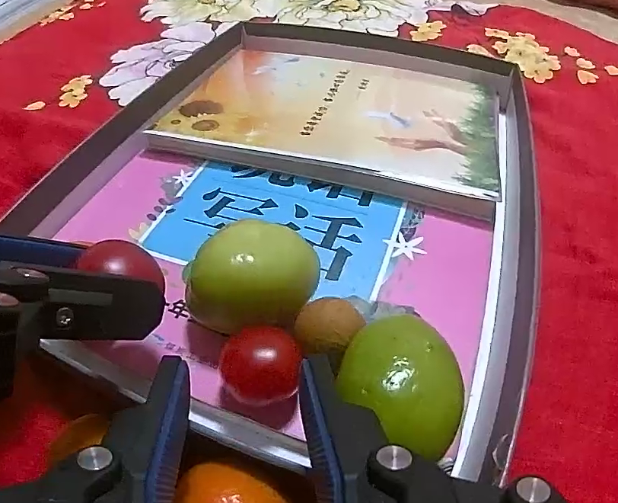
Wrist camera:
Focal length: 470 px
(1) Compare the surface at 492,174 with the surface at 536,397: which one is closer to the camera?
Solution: The surface at 536,397
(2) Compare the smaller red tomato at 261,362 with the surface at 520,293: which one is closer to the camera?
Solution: The smaller red tomato at 261,362
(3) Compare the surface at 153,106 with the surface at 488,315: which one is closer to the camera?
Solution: The surface at 488,315
